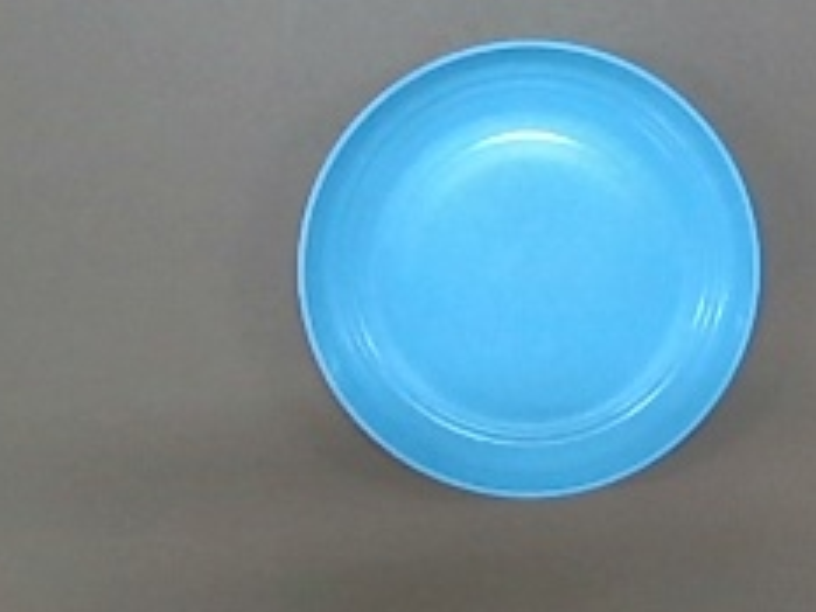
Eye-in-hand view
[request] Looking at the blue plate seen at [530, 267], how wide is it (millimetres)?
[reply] roughly 198 millimetres
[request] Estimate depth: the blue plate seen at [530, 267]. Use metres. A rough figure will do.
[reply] roughly 0.60 metres
